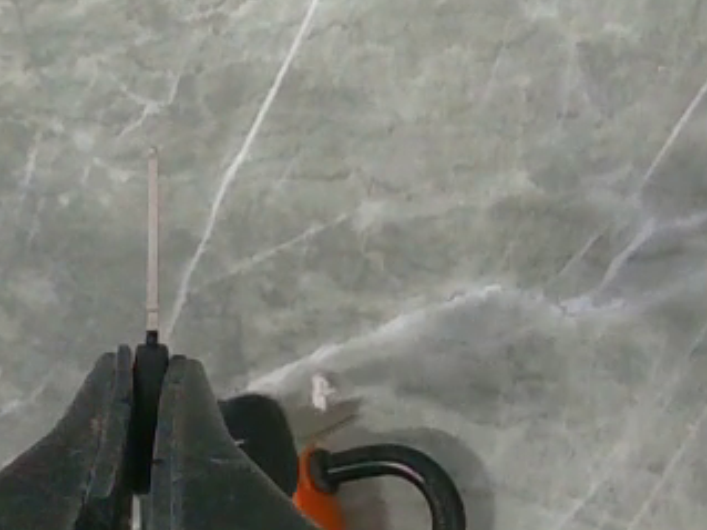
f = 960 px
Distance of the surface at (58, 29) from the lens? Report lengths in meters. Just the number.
0.292
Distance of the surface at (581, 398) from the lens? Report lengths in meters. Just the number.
0.203
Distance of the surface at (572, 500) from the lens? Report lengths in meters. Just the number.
0.200
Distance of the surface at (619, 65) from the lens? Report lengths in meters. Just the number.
0.208
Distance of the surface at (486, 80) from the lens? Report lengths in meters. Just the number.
0.221
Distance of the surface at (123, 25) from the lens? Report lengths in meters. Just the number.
0.278
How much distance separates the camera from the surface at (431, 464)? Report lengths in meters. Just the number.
0.209
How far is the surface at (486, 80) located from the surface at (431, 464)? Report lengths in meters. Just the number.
0.085
